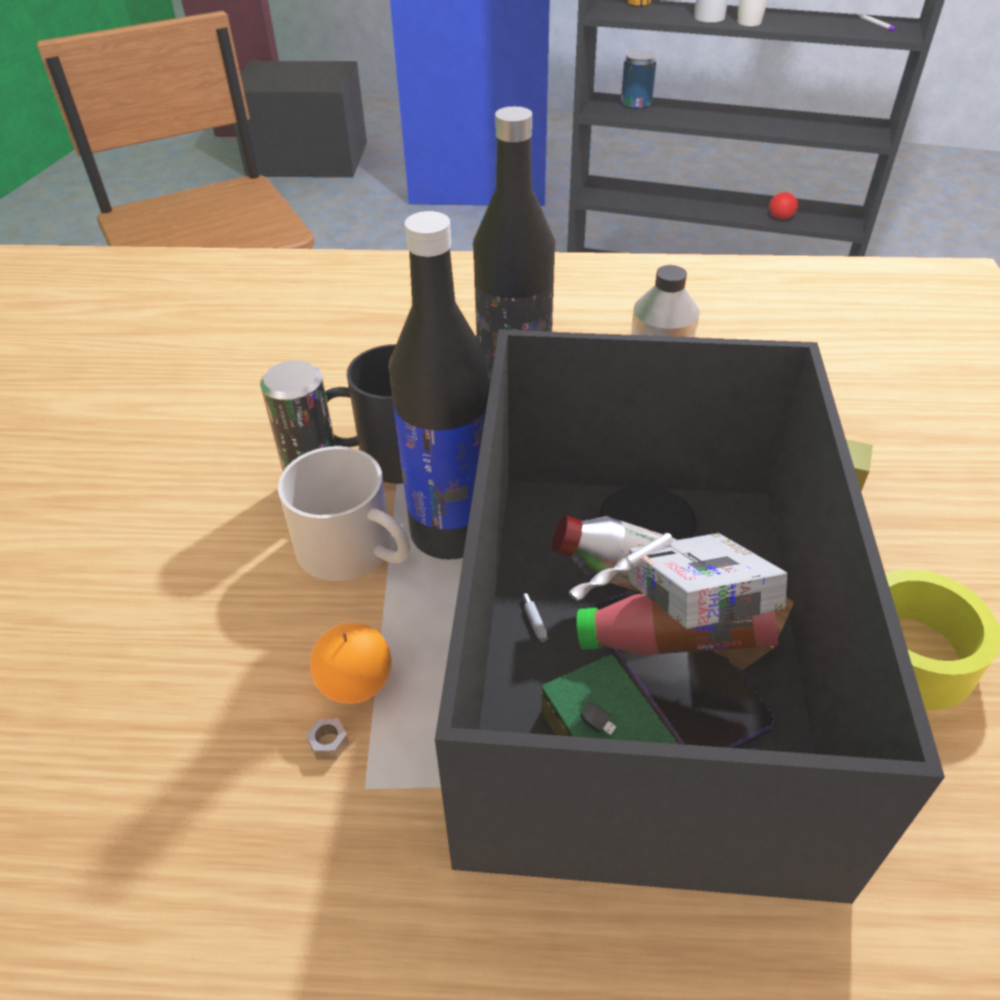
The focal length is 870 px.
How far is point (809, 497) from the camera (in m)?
0.68
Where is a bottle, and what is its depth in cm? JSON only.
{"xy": [664, 633], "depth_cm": 61.2}
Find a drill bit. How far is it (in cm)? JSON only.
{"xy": [623, 565], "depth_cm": 59.9}
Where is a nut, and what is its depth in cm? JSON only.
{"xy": [323, 730], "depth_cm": 64.3}
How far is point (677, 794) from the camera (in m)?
0.47
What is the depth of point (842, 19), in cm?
218.2
